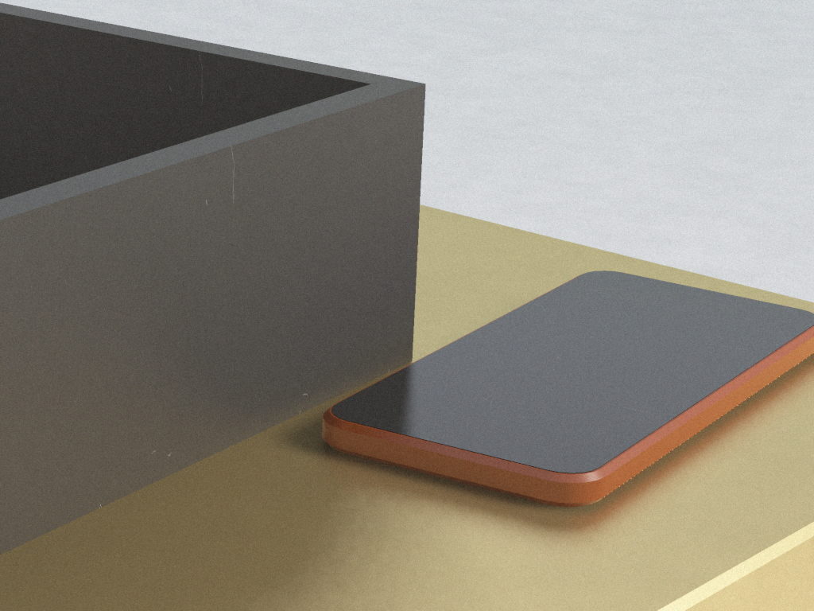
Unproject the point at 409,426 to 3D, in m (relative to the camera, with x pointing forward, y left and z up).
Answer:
(0.655, -0.001, -0.029)

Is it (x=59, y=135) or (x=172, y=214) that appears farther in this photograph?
(x=59, y=135)

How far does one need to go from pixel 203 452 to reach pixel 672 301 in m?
0.167

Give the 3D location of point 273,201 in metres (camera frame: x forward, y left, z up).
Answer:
(0.654, 0.032, 0.025)

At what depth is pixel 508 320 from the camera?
73.6cm

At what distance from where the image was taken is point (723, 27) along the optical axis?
191.50 inches

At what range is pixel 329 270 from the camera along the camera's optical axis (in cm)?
68.2

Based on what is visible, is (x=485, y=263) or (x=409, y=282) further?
(x=485, y=263)

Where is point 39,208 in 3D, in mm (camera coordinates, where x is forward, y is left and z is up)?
(579, 77, 21)

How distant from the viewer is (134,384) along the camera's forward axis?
62.1 cm

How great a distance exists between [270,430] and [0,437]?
0.103 metres

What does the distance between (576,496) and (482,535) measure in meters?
0.028

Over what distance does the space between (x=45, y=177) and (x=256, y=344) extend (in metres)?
0.132

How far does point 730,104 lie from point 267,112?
3637mm

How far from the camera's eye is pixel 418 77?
4.384 meters

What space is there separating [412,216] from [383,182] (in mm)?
19

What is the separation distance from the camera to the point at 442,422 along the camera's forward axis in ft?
2.162

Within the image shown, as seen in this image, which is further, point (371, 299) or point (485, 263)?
point (485, 263)

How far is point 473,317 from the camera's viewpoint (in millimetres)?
764

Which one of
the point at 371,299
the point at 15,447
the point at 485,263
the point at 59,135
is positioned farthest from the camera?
the point at 485,263

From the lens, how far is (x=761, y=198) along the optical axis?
3784mm

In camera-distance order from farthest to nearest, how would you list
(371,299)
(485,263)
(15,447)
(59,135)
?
(485,263) → (59,135) → (371,299) → (15,447)

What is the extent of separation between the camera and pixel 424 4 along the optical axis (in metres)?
4.936
